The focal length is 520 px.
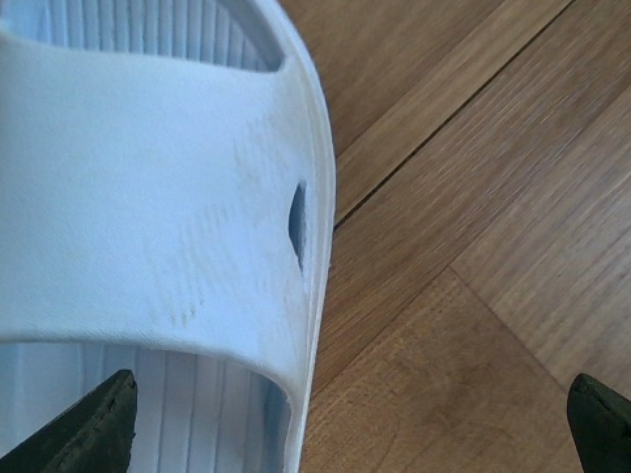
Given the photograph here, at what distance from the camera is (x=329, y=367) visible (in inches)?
6.69

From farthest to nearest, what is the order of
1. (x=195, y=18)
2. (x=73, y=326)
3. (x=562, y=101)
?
(x=562, y=101) > (x=195, y=18) > (x=73, y=326)

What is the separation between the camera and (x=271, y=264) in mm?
124

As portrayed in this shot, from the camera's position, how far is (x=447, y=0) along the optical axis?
18.7 cm

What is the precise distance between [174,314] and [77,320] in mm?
19

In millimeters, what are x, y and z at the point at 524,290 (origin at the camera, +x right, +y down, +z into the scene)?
(74, 19, 183)

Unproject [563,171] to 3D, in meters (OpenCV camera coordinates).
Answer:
(0.089, -0.023, 0.189)

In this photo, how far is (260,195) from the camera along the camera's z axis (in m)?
0.128

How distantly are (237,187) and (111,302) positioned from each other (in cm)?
4.0

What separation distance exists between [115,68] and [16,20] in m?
0.043

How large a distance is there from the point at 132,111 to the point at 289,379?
0.237 ft

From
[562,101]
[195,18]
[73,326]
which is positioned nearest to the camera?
[73,326]

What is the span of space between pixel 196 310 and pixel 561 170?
0.473ft

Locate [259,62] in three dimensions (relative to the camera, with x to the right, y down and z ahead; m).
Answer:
(-0.016, -0.050, 0.154)

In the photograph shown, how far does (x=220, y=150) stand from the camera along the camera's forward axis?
125 mm

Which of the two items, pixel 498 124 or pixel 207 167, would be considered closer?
pixel 207 167

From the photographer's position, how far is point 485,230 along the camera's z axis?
182mm

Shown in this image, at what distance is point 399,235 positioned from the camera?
177 millimetres

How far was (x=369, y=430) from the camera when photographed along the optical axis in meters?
0.170

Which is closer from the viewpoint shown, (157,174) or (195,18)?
(157,174)

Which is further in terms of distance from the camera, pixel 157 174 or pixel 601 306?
pixel 601 306

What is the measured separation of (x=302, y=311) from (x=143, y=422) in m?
0.062

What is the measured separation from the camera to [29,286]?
10.4 centimetres
